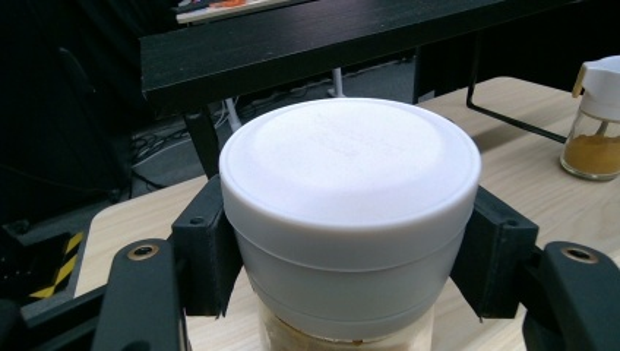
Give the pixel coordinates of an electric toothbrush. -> I can't find the electric toothbrush in this picture.
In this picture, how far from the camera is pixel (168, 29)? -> From the lens, pixel (168, 29) is about 180.6 centimetres away.
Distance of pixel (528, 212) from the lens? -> From the lens, pixel (528, 212) is about 35.2 centimetres away.
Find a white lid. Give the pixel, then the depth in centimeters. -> (350, 220), 5.9 centimetres
